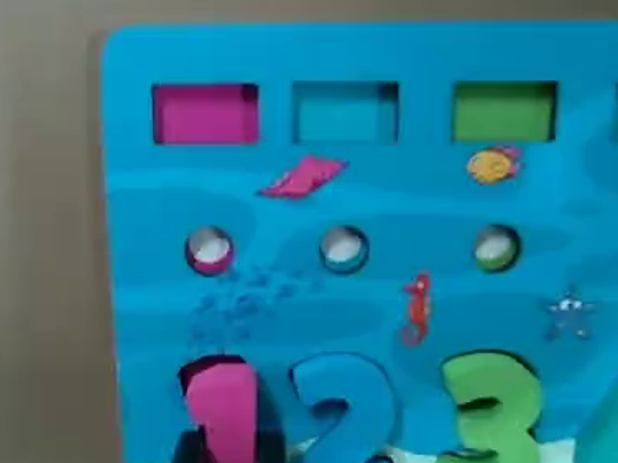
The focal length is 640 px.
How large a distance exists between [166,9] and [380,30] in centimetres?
5.2

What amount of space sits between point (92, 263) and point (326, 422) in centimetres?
7.6

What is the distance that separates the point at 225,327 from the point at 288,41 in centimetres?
7.4

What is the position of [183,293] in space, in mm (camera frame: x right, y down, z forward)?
(-33, 16, 165)

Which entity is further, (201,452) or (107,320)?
(107,320)

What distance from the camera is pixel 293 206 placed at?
0.164 m

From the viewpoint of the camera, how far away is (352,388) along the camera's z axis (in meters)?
0.168

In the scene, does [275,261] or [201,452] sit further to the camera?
[275,261]

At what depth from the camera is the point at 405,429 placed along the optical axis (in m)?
0.174

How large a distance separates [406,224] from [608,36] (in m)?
0.067

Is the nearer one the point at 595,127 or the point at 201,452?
the point at 201,452

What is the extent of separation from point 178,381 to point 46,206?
58 mm

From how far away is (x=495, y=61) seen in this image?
16.2 cm

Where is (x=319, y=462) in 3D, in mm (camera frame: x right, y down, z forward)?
(3, 62, 170)

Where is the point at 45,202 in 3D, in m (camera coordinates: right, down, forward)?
(-0.068, -0.007, 0.162)

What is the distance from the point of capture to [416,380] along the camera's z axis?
6.79 inches

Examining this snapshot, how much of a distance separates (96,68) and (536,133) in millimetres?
112

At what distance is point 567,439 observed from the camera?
0.178m

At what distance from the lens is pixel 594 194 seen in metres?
0.168

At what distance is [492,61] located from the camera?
16.2cm

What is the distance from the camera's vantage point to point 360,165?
0.538 feet
